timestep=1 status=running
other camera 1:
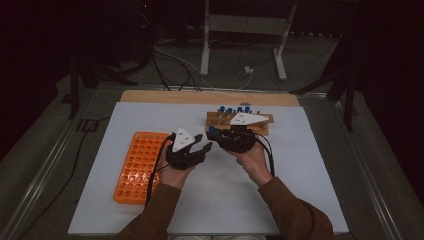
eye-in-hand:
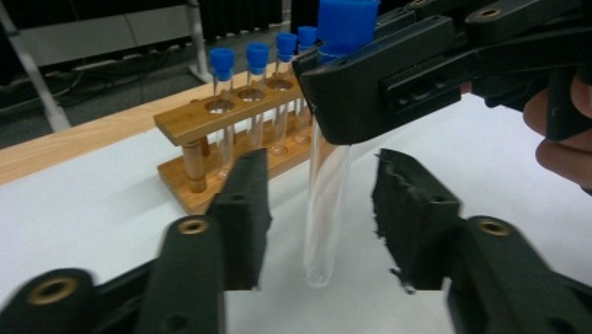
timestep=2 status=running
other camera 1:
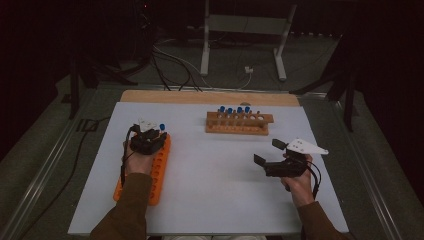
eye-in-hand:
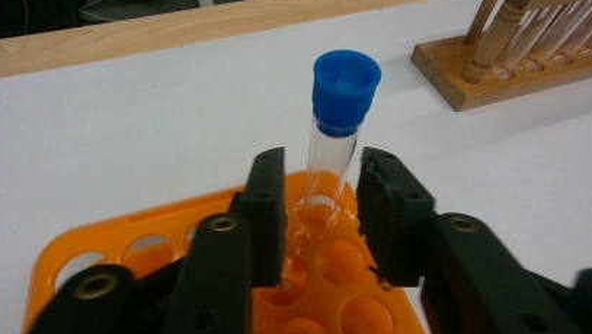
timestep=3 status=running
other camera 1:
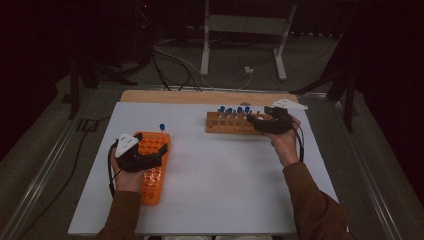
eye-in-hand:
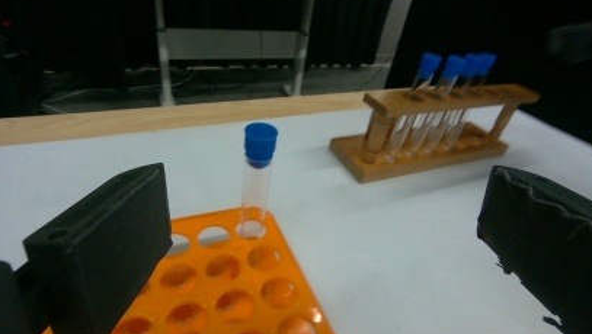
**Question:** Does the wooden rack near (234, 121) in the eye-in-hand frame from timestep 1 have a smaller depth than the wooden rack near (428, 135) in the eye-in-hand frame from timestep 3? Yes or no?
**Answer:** Yes

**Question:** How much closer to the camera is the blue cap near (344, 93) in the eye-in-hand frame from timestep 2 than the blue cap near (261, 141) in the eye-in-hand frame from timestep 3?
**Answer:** 8.8 centimetres

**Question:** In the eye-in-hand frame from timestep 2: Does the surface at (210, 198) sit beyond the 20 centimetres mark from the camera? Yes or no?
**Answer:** No

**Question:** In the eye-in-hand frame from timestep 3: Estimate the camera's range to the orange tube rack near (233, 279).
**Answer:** 16.8 centimetres

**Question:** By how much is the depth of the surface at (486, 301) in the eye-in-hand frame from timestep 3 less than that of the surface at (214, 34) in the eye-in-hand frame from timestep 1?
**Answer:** 202.6 centimetres

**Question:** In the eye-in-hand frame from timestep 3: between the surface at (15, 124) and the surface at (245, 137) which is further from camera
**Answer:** The surface at (15, 124)

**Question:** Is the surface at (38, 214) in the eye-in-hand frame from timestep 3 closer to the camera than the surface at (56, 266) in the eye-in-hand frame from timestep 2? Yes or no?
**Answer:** No

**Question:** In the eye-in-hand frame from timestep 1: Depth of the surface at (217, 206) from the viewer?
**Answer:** 7.7 centimetres

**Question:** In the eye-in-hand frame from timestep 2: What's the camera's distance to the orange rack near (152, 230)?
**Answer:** 12.2 centimetres

